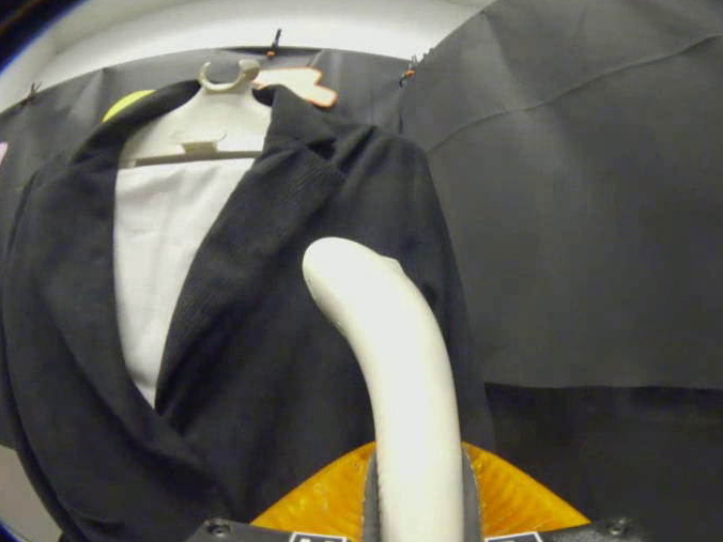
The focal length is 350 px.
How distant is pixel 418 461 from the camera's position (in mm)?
88

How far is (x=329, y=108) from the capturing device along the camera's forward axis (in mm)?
696

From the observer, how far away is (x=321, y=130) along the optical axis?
24.1 cm

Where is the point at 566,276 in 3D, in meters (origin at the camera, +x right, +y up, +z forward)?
(0.198, -0.002, 0.294)

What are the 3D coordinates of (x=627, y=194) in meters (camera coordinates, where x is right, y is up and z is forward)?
(0.231, 0.089, 0.234)

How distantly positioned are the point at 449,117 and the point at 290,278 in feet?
1.550

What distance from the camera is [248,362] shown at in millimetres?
192

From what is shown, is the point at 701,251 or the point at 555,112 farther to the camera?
the point at 555,112

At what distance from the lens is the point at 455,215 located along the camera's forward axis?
472 millimetres

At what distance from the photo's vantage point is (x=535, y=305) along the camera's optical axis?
0.325 meters

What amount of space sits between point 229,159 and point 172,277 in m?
0.110

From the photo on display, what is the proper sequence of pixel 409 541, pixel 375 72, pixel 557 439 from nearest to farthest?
1. pixel 409 541
2. pixel 557 439
3. pixel 375 72

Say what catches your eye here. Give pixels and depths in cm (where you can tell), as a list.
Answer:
- garment steamer (400, 400)
- dark cardigan (245, 346): 19.4 cm

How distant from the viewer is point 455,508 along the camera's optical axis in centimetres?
7.5

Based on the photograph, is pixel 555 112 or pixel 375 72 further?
pixel 375 72

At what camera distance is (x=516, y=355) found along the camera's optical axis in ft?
1.119

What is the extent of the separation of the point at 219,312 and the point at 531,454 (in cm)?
37.4

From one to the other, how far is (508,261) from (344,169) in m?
0.230
